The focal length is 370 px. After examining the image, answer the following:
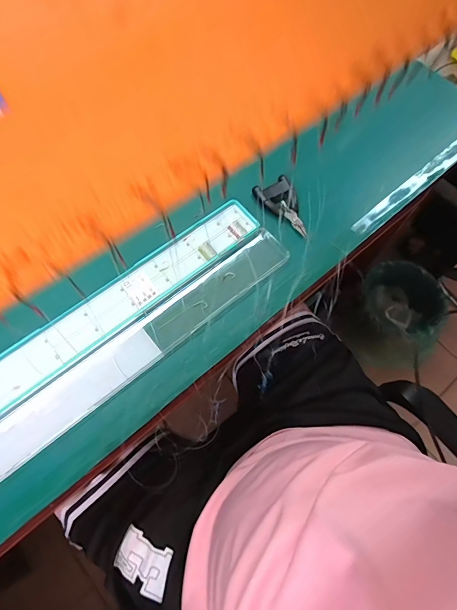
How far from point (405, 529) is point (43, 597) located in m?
1.118

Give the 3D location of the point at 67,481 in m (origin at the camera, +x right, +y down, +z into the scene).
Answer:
(-0.158, 0.174, 0.367)

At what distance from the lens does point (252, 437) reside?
558 millimetres

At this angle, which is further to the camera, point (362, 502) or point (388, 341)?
point (388, 341)

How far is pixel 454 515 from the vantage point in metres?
0.270

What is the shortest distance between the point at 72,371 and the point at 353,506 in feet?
0.999

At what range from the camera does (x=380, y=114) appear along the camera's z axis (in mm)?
663

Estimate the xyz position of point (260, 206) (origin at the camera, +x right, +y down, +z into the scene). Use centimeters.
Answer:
(4.4, -13.4, 50.7)

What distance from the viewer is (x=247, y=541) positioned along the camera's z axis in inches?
13.14

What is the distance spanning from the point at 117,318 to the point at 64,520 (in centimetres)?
31.8

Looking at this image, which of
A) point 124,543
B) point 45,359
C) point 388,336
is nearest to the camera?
point 45,359

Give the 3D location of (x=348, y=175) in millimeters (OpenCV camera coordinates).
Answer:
(252, -271, 781)

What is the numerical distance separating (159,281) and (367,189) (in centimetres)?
53.5

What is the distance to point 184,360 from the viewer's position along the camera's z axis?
41.4 centimetres

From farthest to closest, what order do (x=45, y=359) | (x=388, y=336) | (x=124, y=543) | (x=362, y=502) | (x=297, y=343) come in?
(x=388, y=336)
(x=297, y=343)
(x=124, y=543)
(x=45, y=359)
(x=362, y=502)

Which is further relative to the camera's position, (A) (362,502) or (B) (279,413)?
(B) (279,413)

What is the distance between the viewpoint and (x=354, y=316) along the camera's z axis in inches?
39.66

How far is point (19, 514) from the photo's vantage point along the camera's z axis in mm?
355

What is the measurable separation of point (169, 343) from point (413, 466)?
26.9 cm

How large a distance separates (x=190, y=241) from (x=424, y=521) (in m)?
0.369

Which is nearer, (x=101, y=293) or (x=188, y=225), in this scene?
(x=101, y=293)

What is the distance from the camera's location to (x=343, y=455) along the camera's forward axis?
0.349 metres

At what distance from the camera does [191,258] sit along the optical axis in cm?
46.9
